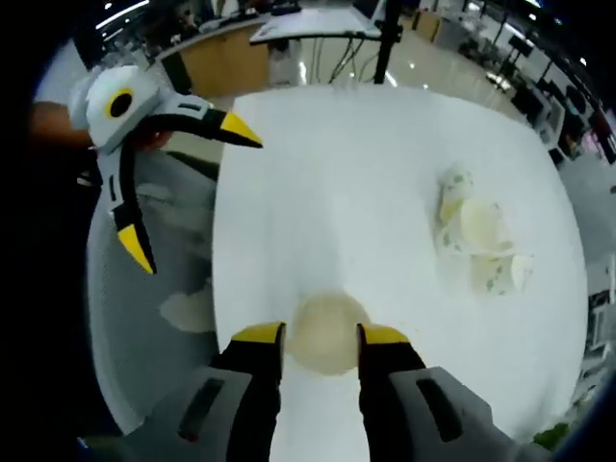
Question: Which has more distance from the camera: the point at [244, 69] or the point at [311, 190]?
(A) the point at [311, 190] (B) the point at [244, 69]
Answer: (B)

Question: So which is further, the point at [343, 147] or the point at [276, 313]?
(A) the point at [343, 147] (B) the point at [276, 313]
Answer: (A)

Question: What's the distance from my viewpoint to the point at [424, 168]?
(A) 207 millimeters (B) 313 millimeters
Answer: (B)

